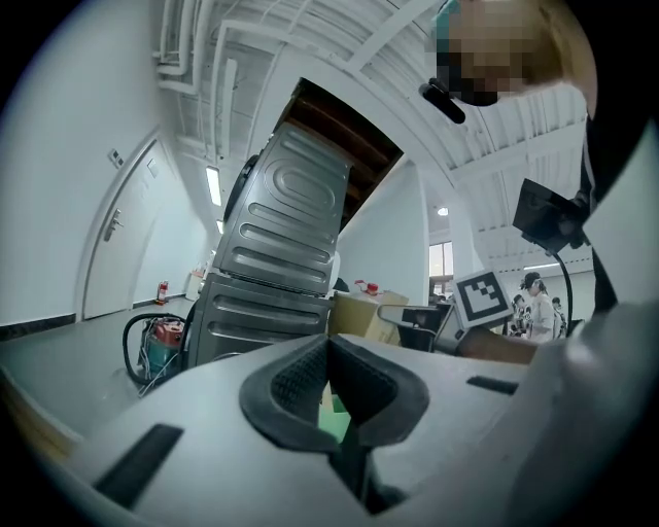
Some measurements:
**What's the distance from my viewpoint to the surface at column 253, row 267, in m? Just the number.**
0.529

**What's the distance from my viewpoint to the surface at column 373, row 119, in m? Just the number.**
1.073

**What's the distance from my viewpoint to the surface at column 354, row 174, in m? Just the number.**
1.647

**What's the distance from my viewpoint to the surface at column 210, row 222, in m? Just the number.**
3.477

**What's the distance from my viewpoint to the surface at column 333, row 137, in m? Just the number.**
1.351

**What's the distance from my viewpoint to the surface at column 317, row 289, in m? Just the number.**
0.657

